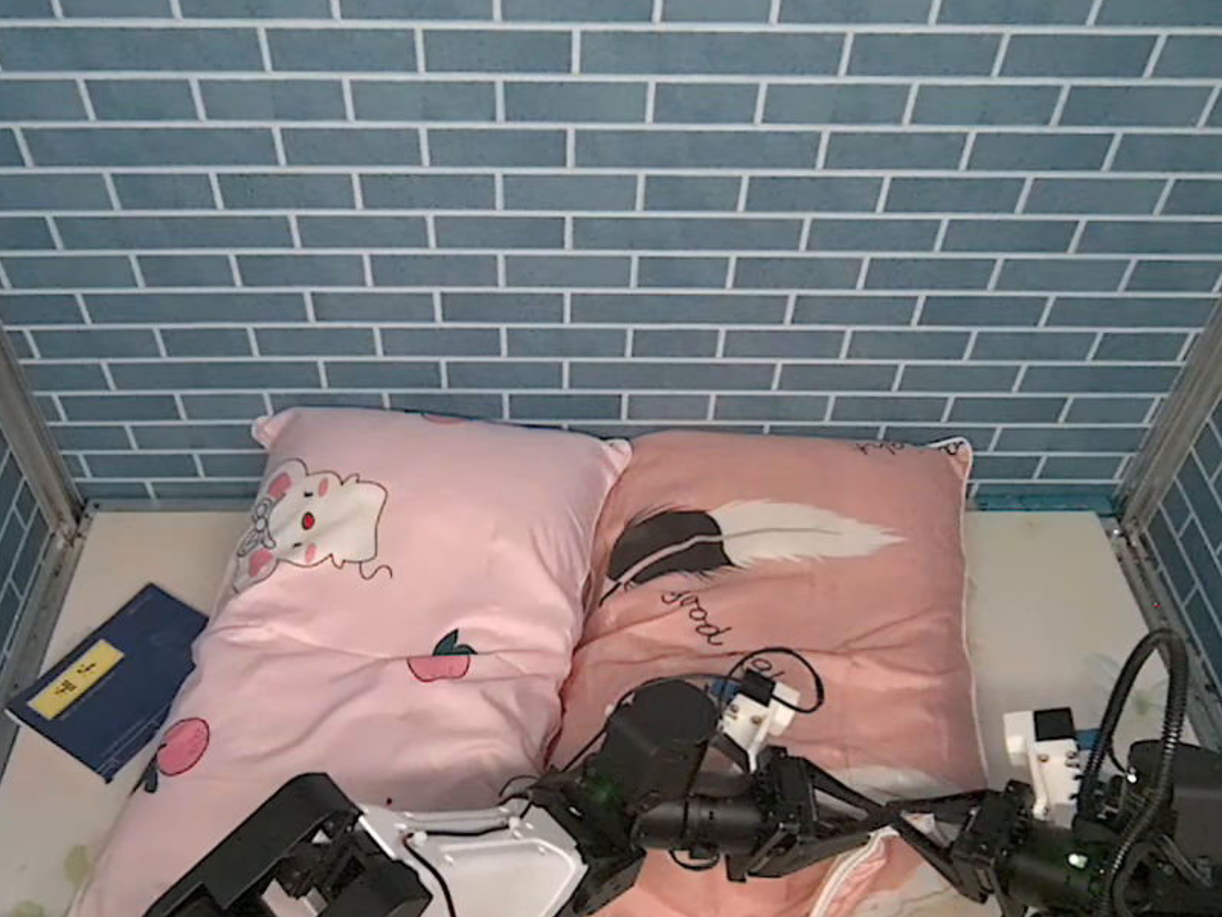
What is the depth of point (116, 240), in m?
1.022
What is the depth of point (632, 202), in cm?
99.8
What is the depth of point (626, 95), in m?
0.924
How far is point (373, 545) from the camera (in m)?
1.041
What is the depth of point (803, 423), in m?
1.189
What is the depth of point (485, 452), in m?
1.146
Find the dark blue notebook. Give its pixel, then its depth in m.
(113, 690), 1.075 m
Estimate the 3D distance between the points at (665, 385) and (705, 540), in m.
0.179
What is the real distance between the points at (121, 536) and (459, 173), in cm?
55.6
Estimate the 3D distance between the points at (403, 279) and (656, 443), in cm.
31.0
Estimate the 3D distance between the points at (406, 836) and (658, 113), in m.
0.661
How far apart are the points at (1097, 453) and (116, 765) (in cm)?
105.9
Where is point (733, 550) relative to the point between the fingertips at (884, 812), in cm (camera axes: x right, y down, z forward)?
-6.8, -20.4, 27.2
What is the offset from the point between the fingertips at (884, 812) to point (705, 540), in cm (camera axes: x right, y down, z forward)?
-9.4, -21.3, 27.3
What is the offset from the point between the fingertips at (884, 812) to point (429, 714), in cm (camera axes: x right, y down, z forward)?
-34.3, -6.0, 10.8
